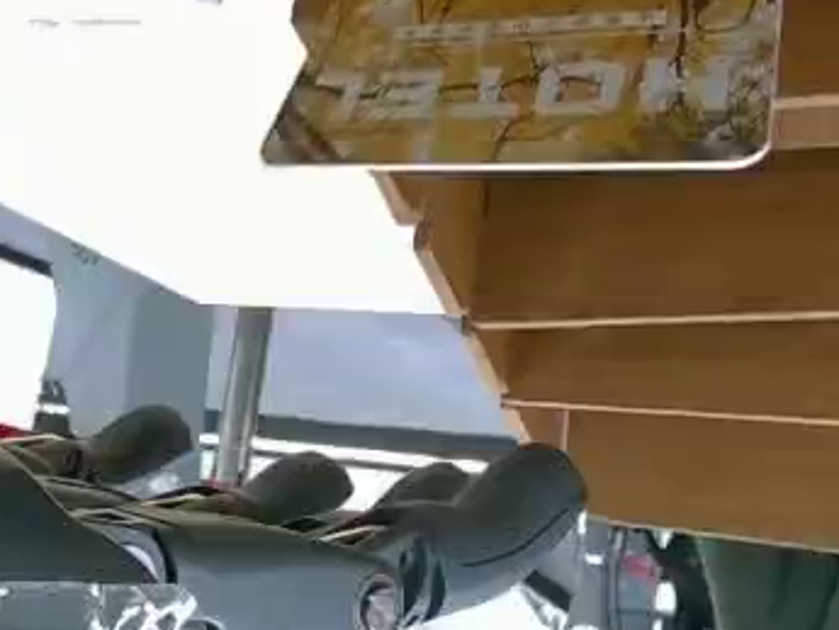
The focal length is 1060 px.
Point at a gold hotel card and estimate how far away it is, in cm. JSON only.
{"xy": [536, 54], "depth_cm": 12.1}
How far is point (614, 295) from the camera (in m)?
0.191
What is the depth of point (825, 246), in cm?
17.4
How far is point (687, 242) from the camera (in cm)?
18.7
